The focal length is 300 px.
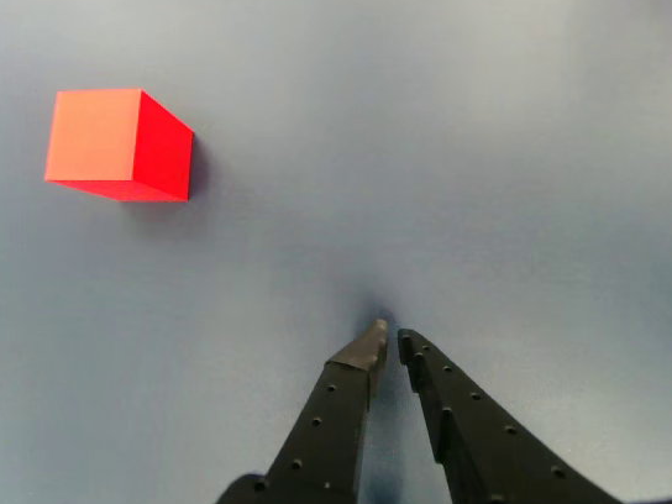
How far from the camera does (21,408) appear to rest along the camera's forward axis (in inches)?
6.50

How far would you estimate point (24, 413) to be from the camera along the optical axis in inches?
6.49

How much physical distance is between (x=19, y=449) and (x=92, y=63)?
21.5cm

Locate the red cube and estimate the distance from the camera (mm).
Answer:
(116, 145), 130 mm

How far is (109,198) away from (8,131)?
7.9cm

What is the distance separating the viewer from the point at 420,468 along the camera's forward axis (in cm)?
14.1

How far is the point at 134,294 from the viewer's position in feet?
0.543

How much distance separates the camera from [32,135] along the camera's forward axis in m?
0.176

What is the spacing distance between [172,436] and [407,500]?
0.384ft

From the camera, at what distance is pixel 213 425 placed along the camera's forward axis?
156 mm

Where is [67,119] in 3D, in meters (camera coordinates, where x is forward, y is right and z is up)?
(0.133, -0.117, 0.058)

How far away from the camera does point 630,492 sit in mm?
139

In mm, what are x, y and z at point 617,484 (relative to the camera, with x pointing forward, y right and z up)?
(140, 132, -110)

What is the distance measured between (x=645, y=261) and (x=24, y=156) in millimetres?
340

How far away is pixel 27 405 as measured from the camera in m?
0.165
